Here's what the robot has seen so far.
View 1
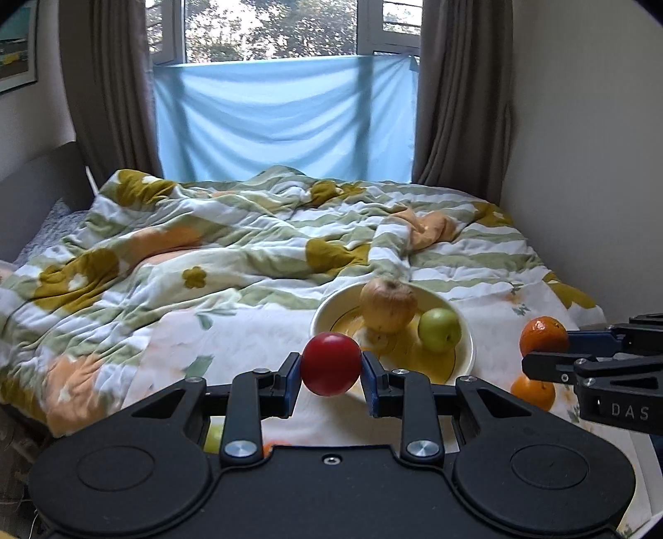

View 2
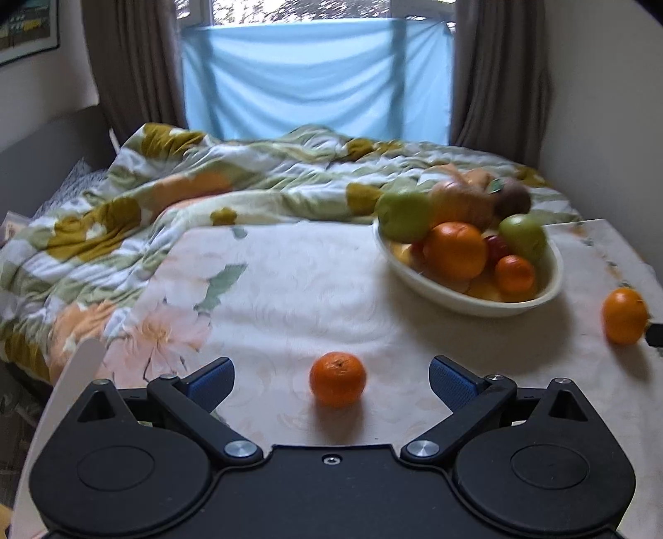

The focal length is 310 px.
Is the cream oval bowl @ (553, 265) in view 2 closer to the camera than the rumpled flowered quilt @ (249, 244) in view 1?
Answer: Yes.
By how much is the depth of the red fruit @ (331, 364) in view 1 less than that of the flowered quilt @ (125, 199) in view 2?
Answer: 0.583 m.
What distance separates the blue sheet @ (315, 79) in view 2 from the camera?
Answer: Around 1.186 m.
